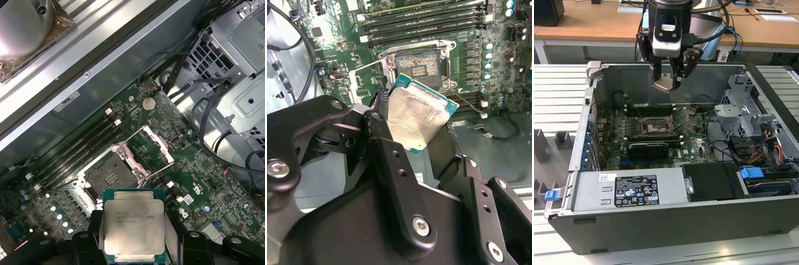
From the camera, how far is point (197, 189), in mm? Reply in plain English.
About 325 mm.
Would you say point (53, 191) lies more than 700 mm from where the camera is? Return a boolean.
false
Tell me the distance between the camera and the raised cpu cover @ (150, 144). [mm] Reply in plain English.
Looks like 328 mm.
